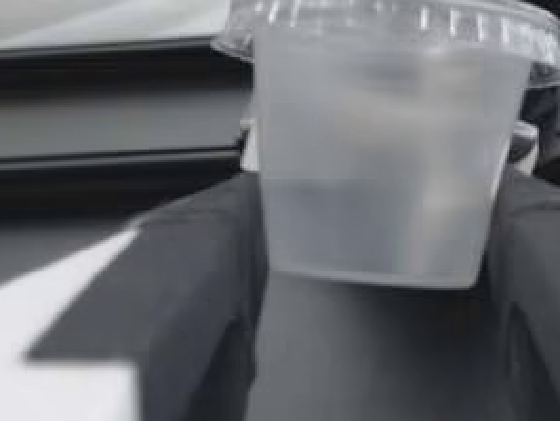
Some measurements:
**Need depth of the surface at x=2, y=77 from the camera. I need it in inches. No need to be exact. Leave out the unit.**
31

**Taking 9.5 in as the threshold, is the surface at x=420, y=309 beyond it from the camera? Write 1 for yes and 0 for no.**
1

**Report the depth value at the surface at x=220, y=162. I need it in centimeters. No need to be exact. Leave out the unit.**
61

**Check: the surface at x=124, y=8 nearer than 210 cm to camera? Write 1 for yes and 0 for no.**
1

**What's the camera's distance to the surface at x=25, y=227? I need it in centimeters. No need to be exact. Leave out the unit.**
60

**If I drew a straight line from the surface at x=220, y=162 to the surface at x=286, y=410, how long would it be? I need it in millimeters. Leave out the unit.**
197

